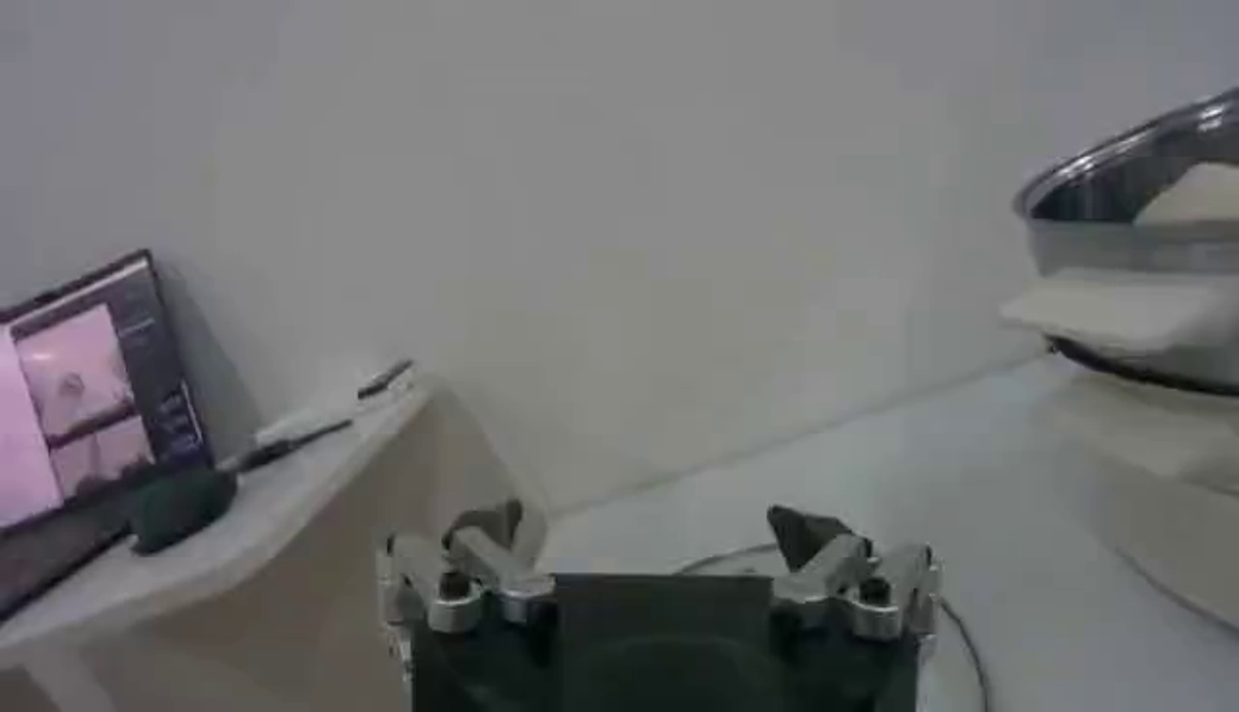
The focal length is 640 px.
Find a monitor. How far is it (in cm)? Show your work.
Location: (97, 403)
Edge pixels: (44, 295), (106, 488)
Apparent span = √((106 - 44)² + (488 - 295)²) = 203 px
Real span ≈ 22.7 cm
Depth = focal length · real span / apparent span = 640 · 22.7 / 203 = 71.6 cm
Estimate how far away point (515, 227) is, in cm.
65.2
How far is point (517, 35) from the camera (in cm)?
59.7
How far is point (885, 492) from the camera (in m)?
0.537
